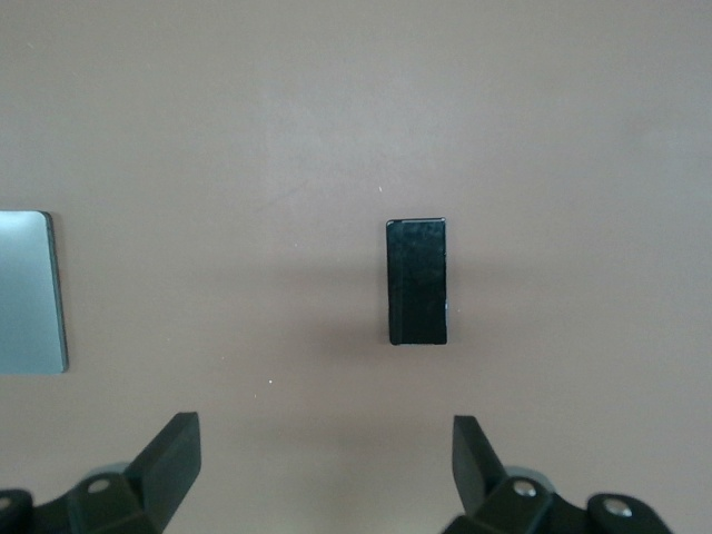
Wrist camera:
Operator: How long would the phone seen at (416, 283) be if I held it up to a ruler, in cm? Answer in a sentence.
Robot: Based on the photo, the length of the phone seen at (416, 283) is estimated at 15.4 cm.
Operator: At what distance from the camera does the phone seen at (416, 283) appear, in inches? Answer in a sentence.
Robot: Measured from the camera, the phone seen at (416, 283) is 20.9 in away.
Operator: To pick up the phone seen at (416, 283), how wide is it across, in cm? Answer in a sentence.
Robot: Edge to edge, the phone seen at (416, 283) spans 7.2 cm.
